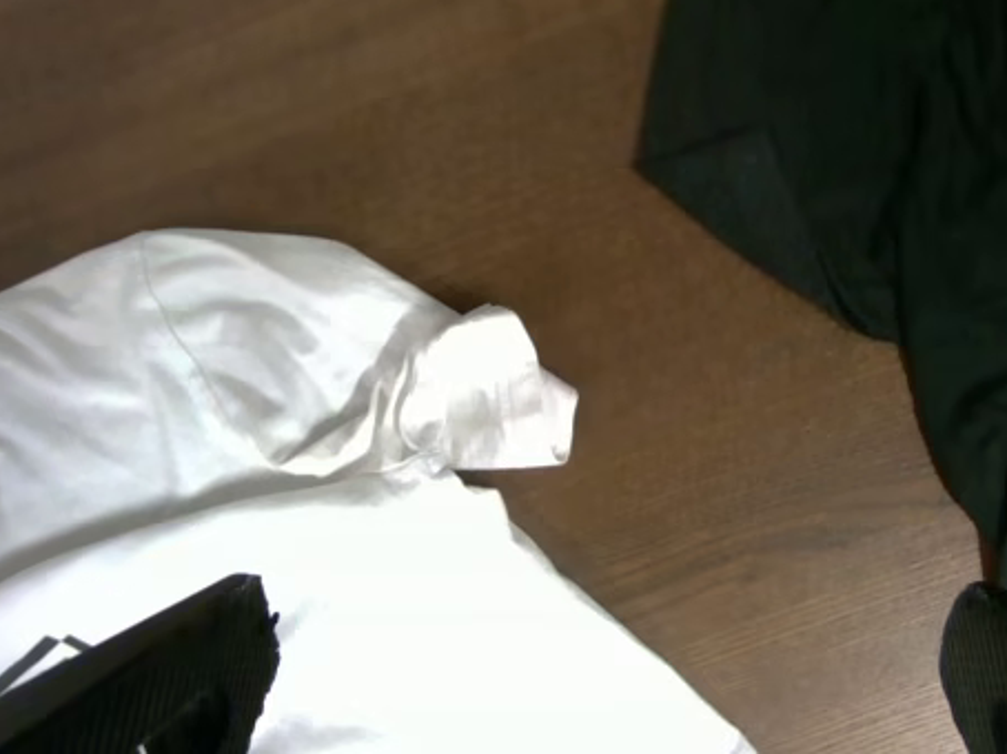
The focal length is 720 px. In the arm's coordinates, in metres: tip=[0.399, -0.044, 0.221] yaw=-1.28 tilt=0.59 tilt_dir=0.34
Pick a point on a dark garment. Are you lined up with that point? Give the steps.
Dark garment: pixel (997, 140)
Where the gripper would land: (626, 511)
Error right in the picture: about 0.169 m
Error up in the picture: about 0.168 m
Picture right, in the arm's axes = (cos(yaw), sin(yaw)) = (cos(-1.28), sin(-1.28)) = (0.287, -0.958)
Picture up, in the arm's axes = (-sin(yaw), cos(yaw)) = (0.958, 0.287)
Move = error right * picture right + error up * picture up = 0.169 * (0.287, -0.958) + 0.168 * (0.958, 0.287) = (0.209, -0.114) m
New position = tip + move = (0.399, -0.044) + (0.209, -0.114) = (0.608, -0.158) m
Distance to move = sqrt(0.209^2 + (-0.114)^2) = 0.238 m
Lined up (within 0.02 m)? 0.238 >= 0.02, so no
